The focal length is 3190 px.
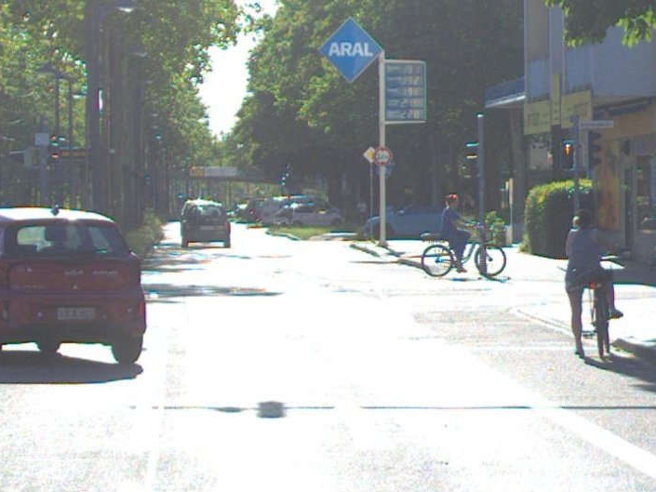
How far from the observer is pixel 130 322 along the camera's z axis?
30747 mm

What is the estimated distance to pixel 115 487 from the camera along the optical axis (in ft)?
56.5

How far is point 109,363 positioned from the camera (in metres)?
30.8

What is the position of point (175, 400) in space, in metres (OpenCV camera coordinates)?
(-1.19, 1.19, 24.92)

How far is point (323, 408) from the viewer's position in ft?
79.0

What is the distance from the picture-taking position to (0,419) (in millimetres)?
22665

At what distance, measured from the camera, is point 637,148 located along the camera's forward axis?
253ft

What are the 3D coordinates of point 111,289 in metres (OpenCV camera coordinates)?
(-2.07, 0.42, 30.63)

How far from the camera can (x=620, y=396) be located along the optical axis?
26.5 m

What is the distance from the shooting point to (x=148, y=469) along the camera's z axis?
18.4m

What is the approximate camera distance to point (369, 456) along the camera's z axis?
1950 cm
